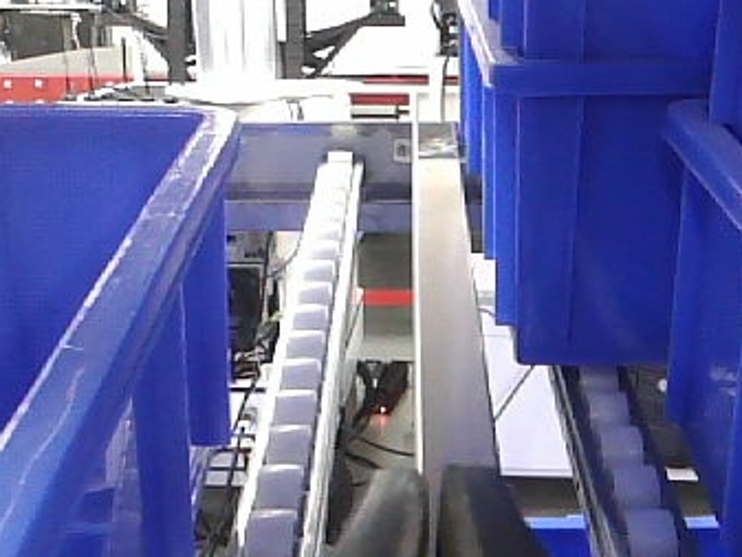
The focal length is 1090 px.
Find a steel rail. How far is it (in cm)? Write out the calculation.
Position in the image: (441, 333)
Opposite edges: (415, 322), (479, 318)
Size in pixels = sqrt((479 - 415)^2 + (322 - 318)^2) = 64 px
Physical size: about 3.7 cm
Distance = focal length * physical size / size in pixels = 1090 * 3.7 / 64 = 63.0 cm
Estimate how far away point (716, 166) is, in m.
0.44
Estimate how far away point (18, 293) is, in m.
0.52
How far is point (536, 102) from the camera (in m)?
0.54
